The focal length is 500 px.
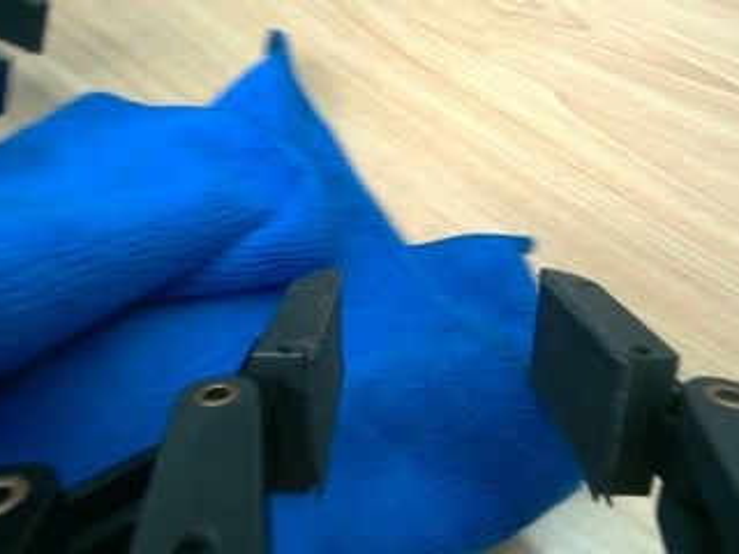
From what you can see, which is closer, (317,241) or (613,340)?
(613,340)

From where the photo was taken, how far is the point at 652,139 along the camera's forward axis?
18.0cm

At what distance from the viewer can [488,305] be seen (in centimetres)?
13.4

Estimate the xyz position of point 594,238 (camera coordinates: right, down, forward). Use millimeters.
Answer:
(72, -12, 157)

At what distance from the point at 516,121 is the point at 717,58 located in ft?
0.323

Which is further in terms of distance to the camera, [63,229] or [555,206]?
[555,206]

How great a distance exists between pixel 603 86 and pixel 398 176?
9.7 centimetres

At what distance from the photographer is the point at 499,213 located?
0.542 feet

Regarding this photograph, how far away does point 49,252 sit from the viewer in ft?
0.400

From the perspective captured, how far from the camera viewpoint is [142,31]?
0.779 feet

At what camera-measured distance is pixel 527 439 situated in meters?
0.099

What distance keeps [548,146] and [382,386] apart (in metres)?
0.120

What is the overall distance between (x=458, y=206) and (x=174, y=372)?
0.100 metres

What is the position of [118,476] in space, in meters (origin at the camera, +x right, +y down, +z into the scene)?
(-0.030, 0.024, 0.062)

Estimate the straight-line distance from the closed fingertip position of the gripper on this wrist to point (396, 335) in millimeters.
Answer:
18

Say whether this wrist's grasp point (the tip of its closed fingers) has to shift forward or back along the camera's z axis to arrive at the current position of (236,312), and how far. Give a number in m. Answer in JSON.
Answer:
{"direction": "forward", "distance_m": 0.027}

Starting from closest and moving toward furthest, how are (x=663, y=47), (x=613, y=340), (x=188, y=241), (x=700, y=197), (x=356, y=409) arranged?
(x=613, y=340) < (x=356, y=409) < (x=188, y=241) < (x=700, y=197) < (x=663, y=47)

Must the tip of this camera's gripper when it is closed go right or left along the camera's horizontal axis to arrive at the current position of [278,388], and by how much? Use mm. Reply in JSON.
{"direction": "left", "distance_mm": 27}

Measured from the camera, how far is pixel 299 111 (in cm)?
18.7

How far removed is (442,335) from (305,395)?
5.7cm

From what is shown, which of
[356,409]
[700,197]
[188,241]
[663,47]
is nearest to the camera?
[356,409]

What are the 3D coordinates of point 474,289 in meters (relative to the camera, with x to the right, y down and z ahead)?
(0.029, 0.004, 0.138)

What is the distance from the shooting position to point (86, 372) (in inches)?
5.44

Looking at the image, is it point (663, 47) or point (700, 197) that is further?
point (663, 47)

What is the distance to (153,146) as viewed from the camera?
160mm

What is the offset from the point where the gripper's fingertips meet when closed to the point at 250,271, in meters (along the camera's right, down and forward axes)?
(-0.047, -0.008, 0.027)

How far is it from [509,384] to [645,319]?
0.203 feet
